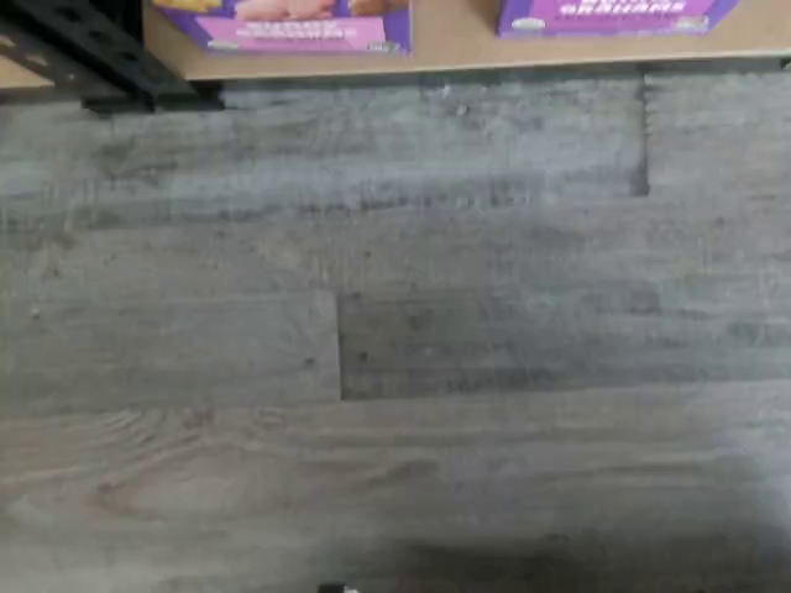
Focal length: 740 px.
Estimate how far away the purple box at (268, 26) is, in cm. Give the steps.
Real size ≈ 13.7 cm
Opposite edges: (177, 26), (410, 26)
Size in the image = 410 − 177 = 233 px
Depth = focal length × real size ÷ size in the image = 740 × 13.7 ÷ 233 = 43.5 cm
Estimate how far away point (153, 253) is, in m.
0.584
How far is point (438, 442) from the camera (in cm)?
57.6
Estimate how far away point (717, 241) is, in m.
0.563
